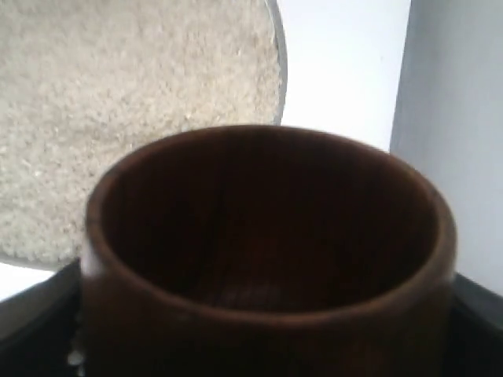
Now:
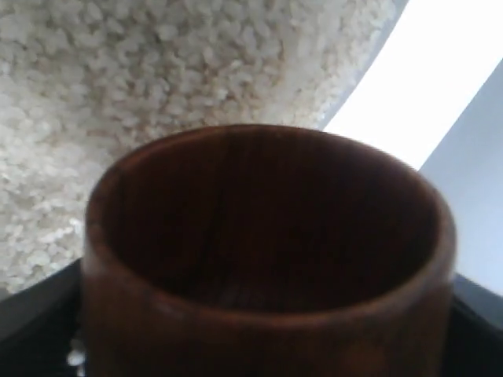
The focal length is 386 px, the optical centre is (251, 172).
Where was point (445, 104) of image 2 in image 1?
[375, 124]
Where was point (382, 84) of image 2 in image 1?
[318, 120]
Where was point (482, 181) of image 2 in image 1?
[436, 169]
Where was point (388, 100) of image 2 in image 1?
[328, 128]
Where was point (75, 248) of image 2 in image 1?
hidden
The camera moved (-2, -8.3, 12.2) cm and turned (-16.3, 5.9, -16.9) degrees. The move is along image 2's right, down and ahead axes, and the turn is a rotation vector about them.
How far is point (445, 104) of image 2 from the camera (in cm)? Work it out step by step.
Match in image 1: (375, 124)
Lens distortion: small
Without the rotation = (375, 124) rotated by (16.3, -5.9, 16.9) degrees = (365, 45)
Shift in x = 365 - 445 = -80 px
Pixels from centre = 365 - 251 = 114 px
Depth = (focal length × move right - pixels from centre × move ahead) / shift = (386 × (-2) - 114 × 12.2) / (-80) = (-772 - 1390.8) / (-80) = -2162.8 / (-80) = 27.0 cm
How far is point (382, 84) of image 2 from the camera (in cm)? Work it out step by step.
Match in image 1: (318, 120)
Lens distortion: small
Without the rotation = (318, 120) rotated by (16.3, -5.9, 16.9) degrees = (311, 22)
Shift in x = 311 - 382 = -71 px
Pixels from centre = 311 - 251 = 60 px
Depth = (focal length × move right - pixels from centre × move ahead) / shift = (386 × (-2) - 60 × 12.2) / (-71) = (-772 - 732) / (-71) = -1504 / (-71) = 21.2 cm
